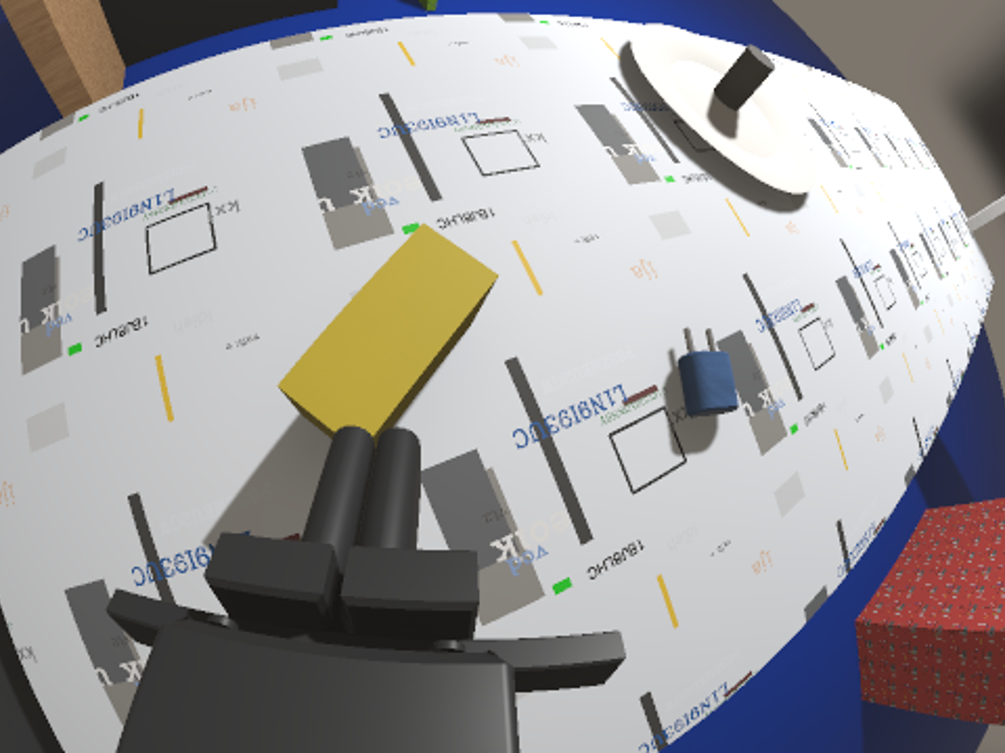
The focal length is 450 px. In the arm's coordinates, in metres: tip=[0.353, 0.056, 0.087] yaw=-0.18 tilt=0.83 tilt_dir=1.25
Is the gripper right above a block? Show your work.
Block: pixel (390, 337)
Going straight down, the gripper lands at: (377, 477)
Offset right in the image ≈ 0.002 m
Offset up in the image ≈ 0.050 m
Image right, in the arm's axes = (cos(yaw), sin(yaw)) = (cos(-0.18), sin(-0.18)) = (0.984, -0.179)
Image up, in the arm's axes = (-sin(yaw), cos(yaw)) = (0.179, 0.984)
Move = offset right × image right + offset up × image up = 0.002 × (0.984, -0.179) + 0.050 × (0.179, 0.984) = (0.011, 0.049) m
Goal = tip + move = (0.353, 0.056) + (0.011, 0.049) = (0.364, 0.105) m
Length of the move = √(0.011² + 0.049²) = 0.050 m
Lined up (within 0.02 m)? 0.050 ≥ 0.02, so no
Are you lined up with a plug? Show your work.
Plug: pixel (706, 379)
Going straight down, the gripper lands at: (377, 477)
Offset right in the image ≈ 0.180 m
Offset up in the image ≈ 0.054 m
Image right, in the arm's axes = (cos(yaw), sin(yaw)) = (cos(-0.18), sin(-0.18)) = (0.984, -0.179)
Image up, in the arm's axes = (-sin(yaw), cos(yaw)) = (0.179, 0.984)
Move = offset right × image right + offset up × image up = 0.180 × (0.984, -0.179) + 0.054 × (0.179, 0.984) = (0.187, 0.021) m
Goal = tip + move = (0.353, 0.056) + (0.187, 0.021) = (0.540, 0.077) m
Length of the move = √(0.187² + 0.021²) = 0.188 m
Lined up (within 0.02 m)? 0.188 ≥ 0.02, so no
